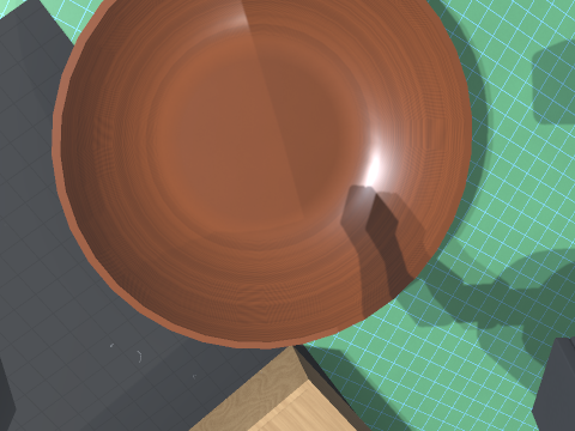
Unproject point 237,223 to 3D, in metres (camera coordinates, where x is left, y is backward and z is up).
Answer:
(0.022, -0.290, -0.003)

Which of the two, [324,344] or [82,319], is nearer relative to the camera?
[82,319]

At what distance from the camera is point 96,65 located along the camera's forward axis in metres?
0.240

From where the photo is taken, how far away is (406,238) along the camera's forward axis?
28.5cm

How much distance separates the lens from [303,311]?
28.3cm

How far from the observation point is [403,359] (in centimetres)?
33.1

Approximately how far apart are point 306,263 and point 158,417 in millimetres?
103

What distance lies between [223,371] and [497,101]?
18.2 cm

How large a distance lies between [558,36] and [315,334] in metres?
0.178

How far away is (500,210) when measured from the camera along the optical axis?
321 mm

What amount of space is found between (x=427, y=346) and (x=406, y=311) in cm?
2.3

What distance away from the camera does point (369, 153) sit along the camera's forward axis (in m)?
0.292

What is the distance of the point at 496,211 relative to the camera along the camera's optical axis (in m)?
0.321

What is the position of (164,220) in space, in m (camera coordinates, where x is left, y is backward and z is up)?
(0.052, -0.278, -0.002)

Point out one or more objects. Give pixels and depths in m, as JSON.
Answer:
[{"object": "bowl", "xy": [261, 159], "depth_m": 0.285}]

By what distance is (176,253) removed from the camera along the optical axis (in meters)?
0.278

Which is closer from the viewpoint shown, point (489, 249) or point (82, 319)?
point (82, 319)
